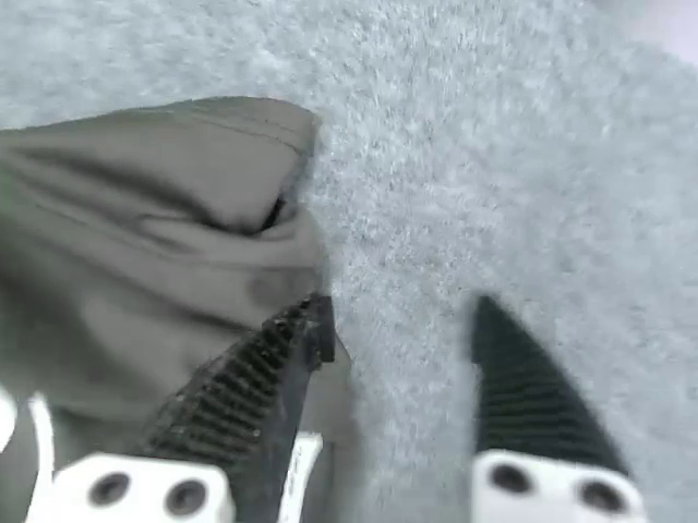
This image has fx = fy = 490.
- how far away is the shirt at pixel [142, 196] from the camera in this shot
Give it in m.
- 0.196 m
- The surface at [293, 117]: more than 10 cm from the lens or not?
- yes
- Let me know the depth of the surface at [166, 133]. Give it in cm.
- 19.5 cm
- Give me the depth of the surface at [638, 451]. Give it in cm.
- 26.4 cm
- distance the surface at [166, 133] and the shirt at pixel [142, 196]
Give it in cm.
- 2.7 cm
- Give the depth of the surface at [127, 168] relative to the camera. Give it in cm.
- 19.0 cm
